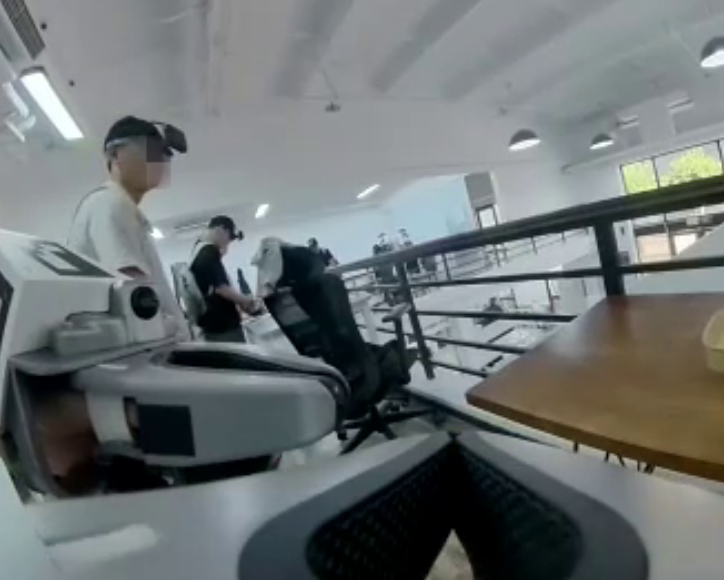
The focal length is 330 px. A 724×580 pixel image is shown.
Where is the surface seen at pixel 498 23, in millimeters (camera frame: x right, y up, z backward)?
(1487, 3334, -3213)

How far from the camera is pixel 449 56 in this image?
154.09 inches

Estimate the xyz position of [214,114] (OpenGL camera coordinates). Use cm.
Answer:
(-206.2, 225.3, -421.6)

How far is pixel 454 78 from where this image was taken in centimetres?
447.3

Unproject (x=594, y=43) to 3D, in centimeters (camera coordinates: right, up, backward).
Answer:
(304.0, 354.7, -325.7)

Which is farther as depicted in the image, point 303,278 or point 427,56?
point 427,56

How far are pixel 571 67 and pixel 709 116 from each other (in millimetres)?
2655

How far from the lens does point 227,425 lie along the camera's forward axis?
0.117m

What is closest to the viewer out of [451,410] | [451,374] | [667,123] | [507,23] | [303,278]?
[303,278]

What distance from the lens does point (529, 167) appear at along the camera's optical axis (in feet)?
17.950

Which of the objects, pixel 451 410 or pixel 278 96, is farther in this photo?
pixel 278 96

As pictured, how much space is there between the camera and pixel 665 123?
3.855 m

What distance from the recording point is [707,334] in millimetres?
346

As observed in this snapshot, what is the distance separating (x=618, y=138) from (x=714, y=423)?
685.4cm

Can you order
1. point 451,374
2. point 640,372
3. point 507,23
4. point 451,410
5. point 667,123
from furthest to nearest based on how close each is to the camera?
point 667,123, point 507,23, point 451,374, point 451,410, point 640,372

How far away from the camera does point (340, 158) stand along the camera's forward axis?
4.908 meters

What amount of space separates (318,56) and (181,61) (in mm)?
1547

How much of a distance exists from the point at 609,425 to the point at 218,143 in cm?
505.0

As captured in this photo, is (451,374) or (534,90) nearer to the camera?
(451,374)

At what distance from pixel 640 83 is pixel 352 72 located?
4924mm

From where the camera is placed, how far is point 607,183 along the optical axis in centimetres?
511.4

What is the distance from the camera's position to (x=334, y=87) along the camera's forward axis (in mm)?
4346

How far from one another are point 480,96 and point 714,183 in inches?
210.80
